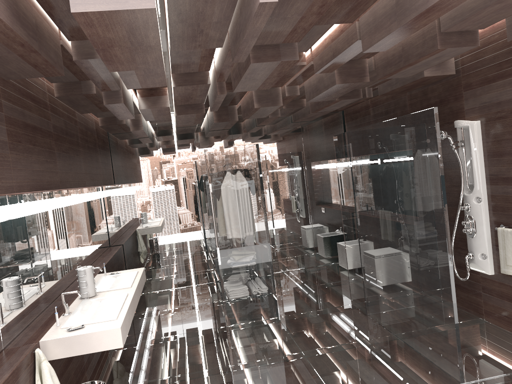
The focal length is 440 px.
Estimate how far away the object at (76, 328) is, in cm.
288.8
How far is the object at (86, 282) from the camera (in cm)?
371.2
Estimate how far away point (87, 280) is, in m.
3.646
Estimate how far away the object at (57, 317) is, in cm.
299.8
